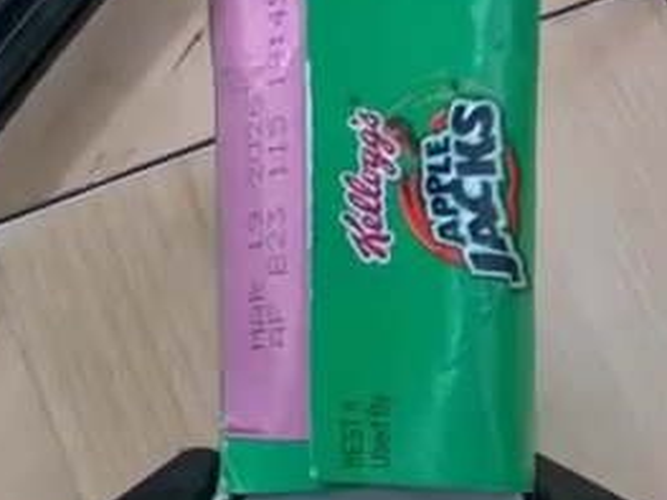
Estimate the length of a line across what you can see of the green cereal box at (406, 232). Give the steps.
True span ≈ 3.2 cm
Endpoints: (221, 232), (531, 232)
Span in the image = 531 − 221 = 310 px
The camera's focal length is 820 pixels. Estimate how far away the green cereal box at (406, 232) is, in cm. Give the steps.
Distance = focal length × true span / span in the image = 820 × 3.2 / 310 = 8.5 cm
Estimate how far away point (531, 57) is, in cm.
8.6
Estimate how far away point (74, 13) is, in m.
0.26
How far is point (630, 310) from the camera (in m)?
0.22
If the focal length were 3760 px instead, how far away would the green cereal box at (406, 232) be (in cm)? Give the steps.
Distance = focal length × true span / span in the image = 3760 × 3.2 / 310 = 38.8 cm
